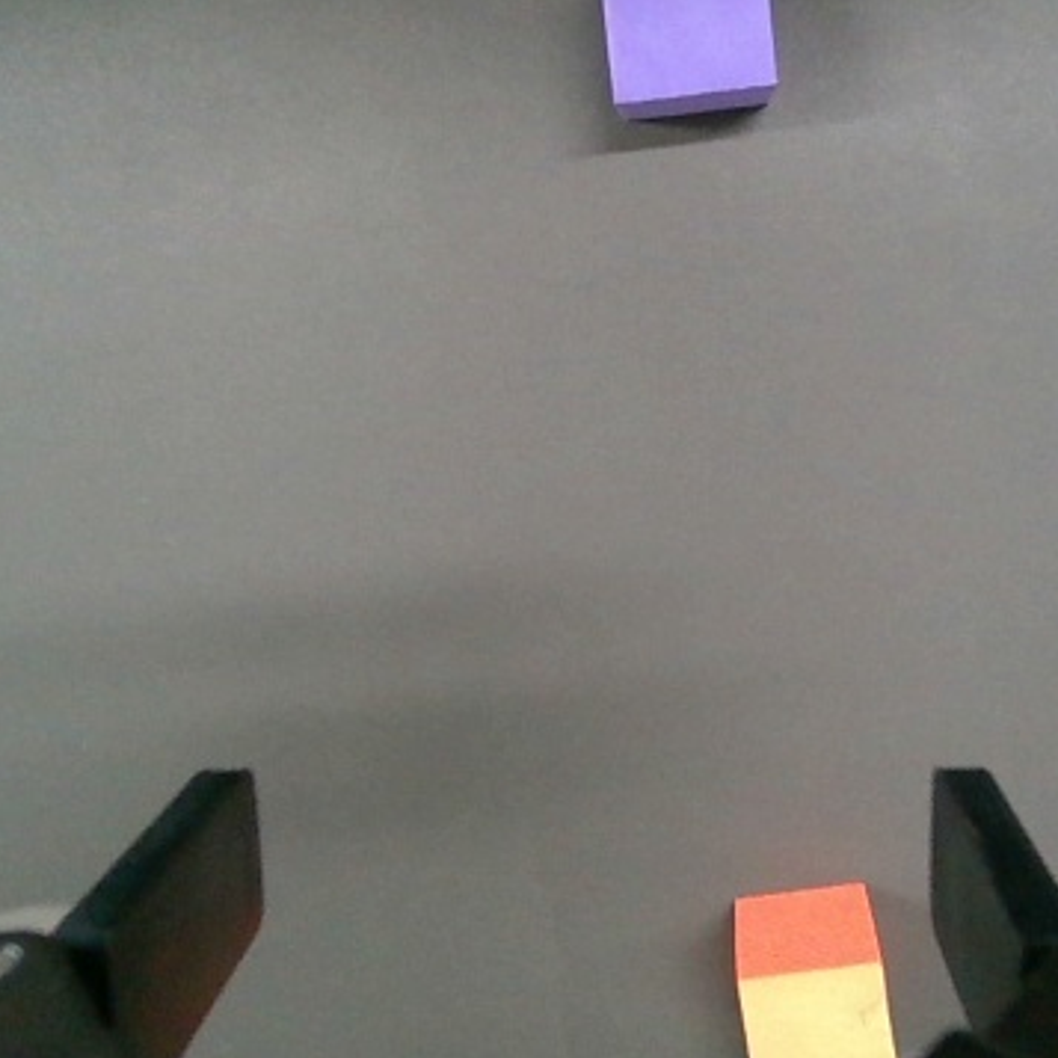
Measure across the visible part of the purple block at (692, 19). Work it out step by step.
Physical size ~ 6.1 cm
Opposite edges: (605, 30), (770, 11)
Apparent size = sqrt((770 - 605)**2 + (30 - 11)**2) = 166 px
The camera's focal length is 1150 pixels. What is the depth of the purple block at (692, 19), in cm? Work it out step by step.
Distance = focal length * physical size / apparent size = 1150 * 6.1 / 166 = 42.3 cm
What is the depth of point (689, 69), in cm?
42.6
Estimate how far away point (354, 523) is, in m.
0.514
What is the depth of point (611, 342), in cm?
49.7
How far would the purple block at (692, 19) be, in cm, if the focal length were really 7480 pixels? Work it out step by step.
Distance = focal length * physical size / apparent size = 7480 * 6.1 / 166 = 274.9 cm
